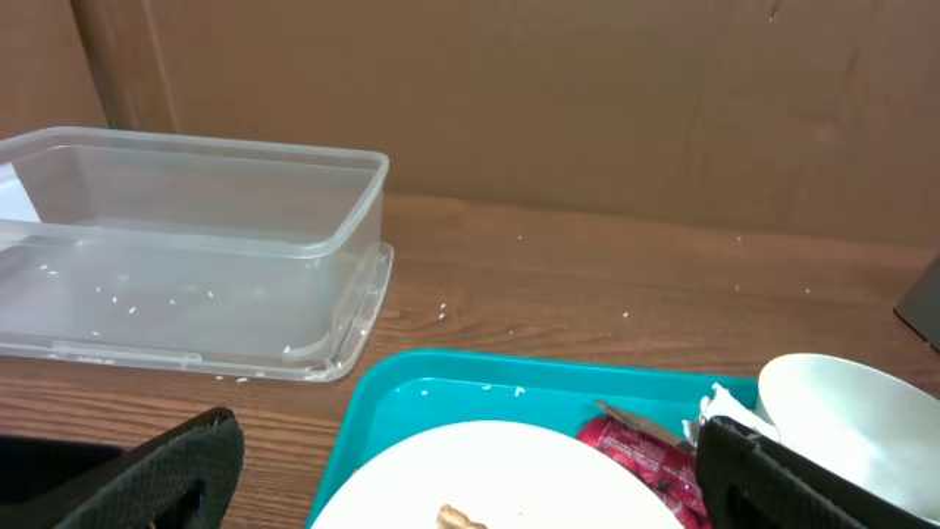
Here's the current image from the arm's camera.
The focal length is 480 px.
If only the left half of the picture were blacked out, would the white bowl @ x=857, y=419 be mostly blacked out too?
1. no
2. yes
1

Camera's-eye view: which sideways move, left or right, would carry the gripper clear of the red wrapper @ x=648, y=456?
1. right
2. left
2

